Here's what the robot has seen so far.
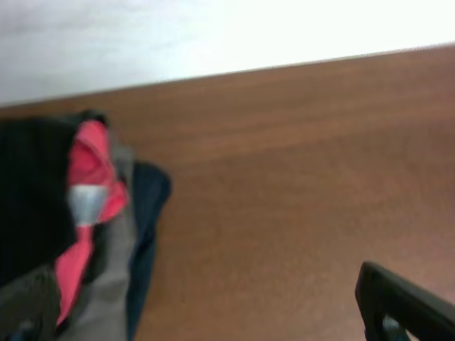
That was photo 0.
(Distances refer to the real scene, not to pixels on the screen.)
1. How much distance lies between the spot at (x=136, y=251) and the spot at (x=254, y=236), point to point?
Around 143 millimetres
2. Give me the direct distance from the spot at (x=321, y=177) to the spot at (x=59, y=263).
Around 331 millimetres
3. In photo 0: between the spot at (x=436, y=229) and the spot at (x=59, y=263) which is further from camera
The spot at (x=436, y=229)
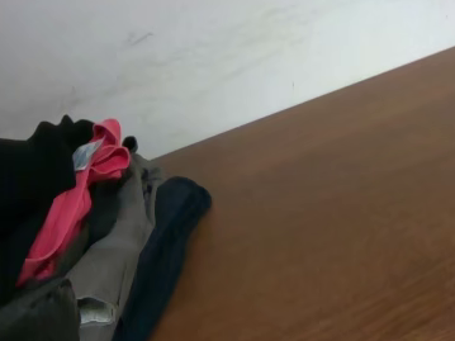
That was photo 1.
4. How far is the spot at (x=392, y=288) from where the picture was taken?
Around 294 millimetres
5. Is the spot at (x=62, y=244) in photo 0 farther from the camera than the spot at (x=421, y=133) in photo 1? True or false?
False
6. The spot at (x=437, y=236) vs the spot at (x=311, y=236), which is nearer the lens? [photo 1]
The spot at (x=437, y=236)
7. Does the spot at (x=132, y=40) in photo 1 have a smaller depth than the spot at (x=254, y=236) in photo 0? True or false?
False
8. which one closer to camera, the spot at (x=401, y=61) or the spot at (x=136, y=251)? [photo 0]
The spot at (x=136, y=251)
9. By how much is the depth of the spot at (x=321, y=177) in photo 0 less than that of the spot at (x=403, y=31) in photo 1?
167 millimetres
